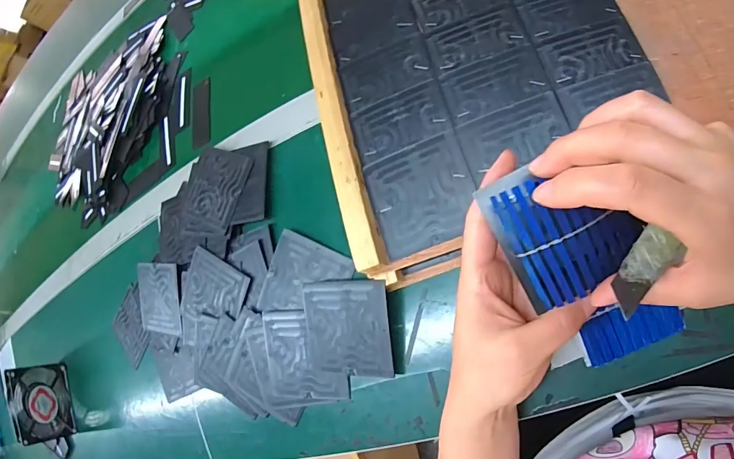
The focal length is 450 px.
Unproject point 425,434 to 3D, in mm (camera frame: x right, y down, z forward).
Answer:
(44, 168, 335)

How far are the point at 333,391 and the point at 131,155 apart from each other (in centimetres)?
41.5

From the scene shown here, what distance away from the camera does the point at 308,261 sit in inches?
15.36

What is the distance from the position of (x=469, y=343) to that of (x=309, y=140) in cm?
25.2

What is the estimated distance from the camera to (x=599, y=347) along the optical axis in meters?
0.27

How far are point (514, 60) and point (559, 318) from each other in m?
0.20

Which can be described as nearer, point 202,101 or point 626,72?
point 626,72

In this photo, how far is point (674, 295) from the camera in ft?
0.57

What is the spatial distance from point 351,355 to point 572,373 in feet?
0.58

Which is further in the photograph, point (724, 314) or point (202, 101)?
point (202, 101)

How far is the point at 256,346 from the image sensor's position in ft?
1.29

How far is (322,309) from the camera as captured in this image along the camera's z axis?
36.6 centimetres

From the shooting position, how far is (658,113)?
161mm

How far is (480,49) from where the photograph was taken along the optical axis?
1.069 feet

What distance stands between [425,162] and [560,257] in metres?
0.14

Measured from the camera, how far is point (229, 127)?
1.533 ft

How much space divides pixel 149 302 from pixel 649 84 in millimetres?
535

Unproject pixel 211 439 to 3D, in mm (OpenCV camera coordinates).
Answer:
(-183, 222, 432)

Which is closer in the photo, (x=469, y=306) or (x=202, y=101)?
(x=469, y=306)

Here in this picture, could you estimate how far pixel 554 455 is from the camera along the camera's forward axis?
386mm

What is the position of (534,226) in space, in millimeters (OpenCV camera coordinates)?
(84, -2, 214)
